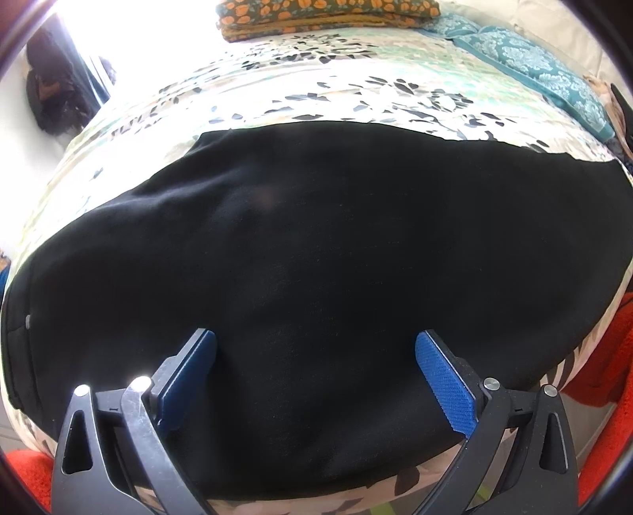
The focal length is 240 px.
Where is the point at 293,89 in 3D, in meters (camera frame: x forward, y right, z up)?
(0.279, -0.027, 0.241)

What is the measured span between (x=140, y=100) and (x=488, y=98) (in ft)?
2.640

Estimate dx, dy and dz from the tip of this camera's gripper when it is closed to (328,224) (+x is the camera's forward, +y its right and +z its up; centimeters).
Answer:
(0.3, 0.9, 5.5)

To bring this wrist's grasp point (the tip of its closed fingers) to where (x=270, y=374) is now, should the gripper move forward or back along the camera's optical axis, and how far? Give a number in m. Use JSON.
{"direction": "back", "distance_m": 0.031}

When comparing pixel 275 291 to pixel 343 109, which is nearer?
pixel 275 291

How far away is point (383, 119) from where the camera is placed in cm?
21.5

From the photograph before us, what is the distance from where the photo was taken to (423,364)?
0.093 meters

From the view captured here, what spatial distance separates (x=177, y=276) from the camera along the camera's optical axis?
124mm

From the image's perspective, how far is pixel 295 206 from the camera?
0.139 metres

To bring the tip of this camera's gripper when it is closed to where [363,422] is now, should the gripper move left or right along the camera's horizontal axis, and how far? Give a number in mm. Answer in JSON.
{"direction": "right", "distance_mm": 22}

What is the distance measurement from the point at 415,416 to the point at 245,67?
0.592 metres

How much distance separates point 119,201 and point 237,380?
0.538 ft

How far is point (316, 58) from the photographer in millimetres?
380

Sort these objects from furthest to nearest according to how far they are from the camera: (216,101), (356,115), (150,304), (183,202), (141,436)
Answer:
1. (216,101)
2. (356,115)
3. (183,202)
4. (150,304)
5. (141,436)

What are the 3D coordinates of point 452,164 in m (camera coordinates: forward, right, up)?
(0.154, 0.107, 0.074)

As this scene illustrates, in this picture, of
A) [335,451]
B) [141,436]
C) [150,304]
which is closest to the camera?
[141,436]

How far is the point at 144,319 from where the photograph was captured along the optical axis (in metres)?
0.112

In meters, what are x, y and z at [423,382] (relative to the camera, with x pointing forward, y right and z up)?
(0.095, 0.051, -0.055)

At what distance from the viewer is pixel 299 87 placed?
11.10 inches

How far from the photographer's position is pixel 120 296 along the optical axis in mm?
115

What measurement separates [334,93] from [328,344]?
0.988ft

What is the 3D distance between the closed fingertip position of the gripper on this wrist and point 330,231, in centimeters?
5.2

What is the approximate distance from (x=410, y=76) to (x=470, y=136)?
0.219 metres

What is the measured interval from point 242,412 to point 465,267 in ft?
0.444

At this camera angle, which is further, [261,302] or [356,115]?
[356,115]

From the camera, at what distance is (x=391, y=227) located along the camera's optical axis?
0.430 ft

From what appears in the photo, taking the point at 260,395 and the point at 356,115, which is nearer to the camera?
the point at 260,395
